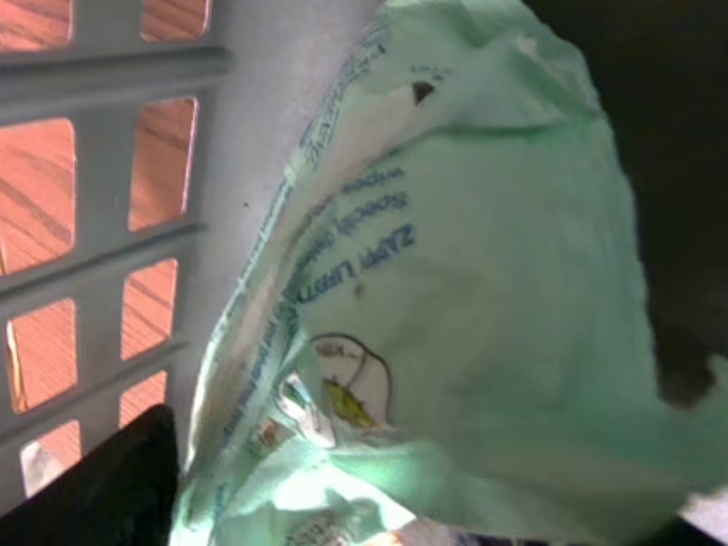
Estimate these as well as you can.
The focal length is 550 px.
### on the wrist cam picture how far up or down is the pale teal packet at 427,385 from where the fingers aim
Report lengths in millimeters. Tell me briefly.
Just 31 millimetres up.

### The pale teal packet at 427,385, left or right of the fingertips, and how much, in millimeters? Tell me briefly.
11 millimetres right or so.

